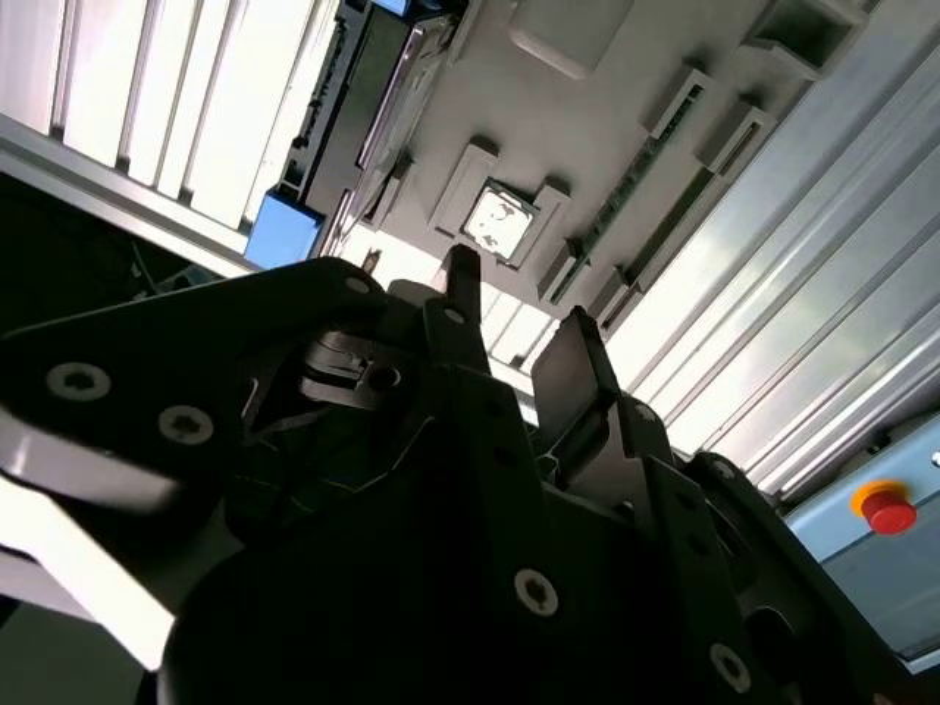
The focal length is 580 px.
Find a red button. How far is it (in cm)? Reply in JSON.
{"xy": [889, 514], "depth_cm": 38.2}
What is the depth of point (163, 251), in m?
1.266
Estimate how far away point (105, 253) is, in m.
1.277
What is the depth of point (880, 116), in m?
0.308
